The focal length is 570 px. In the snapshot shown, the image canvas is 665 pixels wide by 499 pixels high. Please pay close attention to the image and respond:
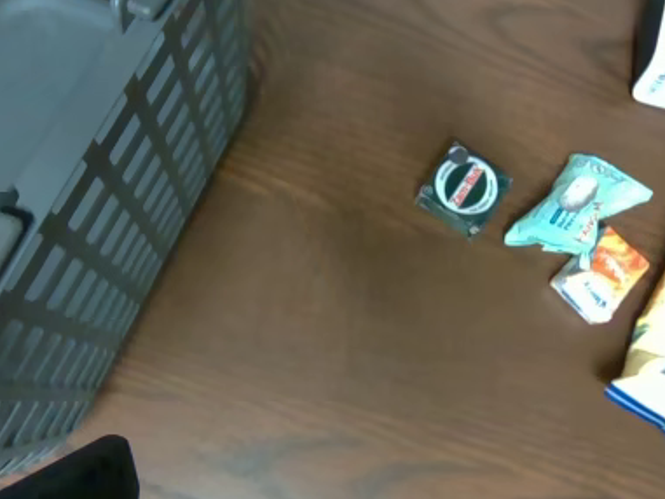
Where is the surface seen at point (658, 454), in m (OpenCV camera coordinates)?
(0.278, 0.175, 0.444)

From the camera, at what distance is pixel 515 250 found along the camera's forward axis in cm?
49.6

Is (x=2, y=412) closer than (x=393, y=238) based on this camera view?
Yes

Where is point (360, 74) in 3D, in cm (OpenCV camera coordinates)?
(2.9, -16.6, 54.5)

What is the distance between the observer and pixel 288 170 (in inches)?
20.27

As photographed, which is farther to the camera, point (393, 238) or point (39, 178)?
point (393, 238)

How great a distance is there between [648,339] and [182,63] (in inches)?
15.36

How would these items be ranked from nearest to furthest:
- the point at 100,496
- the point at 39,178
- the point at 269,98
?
the point at 100,496 → the point at 39,178 → the point at 269,98

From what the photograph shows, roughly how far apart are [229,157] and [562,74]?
33.6 centimetres

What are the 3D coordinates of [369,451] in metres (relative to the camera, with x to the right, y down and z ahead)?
(0.030, 0.161, 0.446)

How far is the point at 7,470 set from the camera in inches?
13.23

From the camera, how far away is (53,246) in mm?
254

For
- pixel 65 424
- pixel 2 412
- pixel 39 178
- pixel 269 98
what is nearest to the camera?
pixel 39 178

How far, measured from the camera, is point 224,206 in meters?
0.504

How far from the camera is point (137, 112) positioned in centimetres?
27.9

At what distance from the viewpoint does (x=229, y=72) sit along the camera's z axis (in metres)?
0.396

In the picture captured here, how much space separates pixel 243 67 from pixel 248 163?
10.8 cm

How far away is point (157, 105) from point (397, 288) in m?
0.257

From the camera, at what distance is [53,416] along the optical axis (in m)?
0.364

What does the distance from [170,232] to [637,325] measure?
14.91 inches

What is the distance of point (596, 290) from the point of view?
0.454 m

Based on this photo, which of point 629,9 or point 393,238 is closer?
point 393,238

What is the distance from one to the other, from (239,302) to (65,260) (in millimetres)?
216
